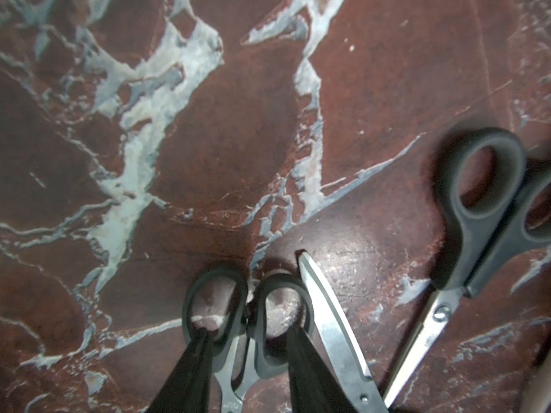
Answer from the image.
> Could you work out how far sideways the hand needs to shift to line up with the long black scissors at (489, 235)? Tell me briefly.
0.102 meters to the right, approximately.
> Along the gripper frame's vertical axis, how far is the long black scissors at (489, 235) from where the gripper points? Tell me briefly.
0.033 meters up relative to the gripper axis.
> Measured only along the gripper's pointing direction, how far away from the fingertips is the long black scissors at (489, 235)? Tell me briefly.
About 0.020 meters along the axis.
